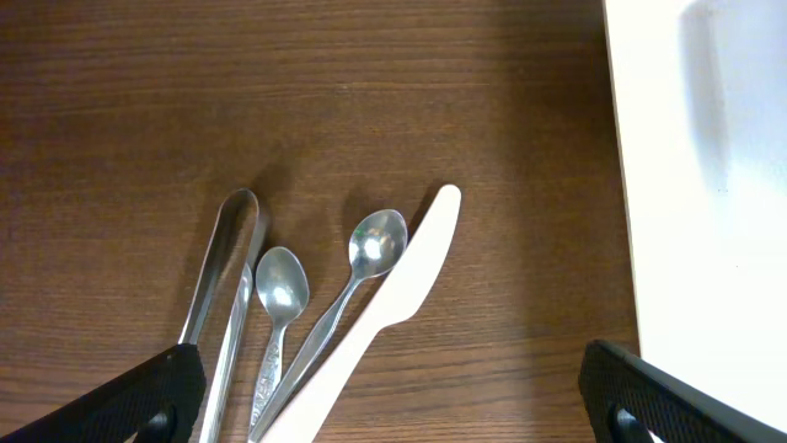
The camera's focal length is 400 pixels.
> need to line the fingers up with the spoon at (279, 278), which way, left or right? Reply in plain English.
The answer is left.
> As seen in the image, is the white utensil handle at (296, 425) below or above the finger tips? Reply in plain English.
The white utensil handle at (296, 425) appears below the finger tips in the image.
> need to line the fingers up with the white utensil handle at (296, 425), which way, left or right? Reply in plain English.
The answer is left.
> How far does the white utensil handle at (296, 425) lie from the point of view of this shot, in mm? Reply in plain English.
203 mm, roughly.
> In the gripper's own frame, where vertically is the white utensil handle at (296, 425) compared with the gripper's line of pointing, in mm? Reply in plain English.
About 110 mm down.
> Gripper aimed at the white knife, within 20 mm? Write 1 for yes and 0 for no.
0
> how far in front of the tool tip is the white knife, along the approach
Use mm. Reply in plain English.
Around 98 mm forward.
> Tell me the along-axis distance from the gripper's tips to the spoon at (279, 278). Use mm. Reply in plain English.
92 mm more.
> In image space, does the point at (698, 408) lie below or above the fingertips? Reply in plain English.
In the camera image, the point at (698, 408) is below the fingertips.
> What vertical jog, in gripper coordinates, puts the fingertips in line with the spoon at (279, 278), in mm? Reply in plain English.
It's 38 mm down.
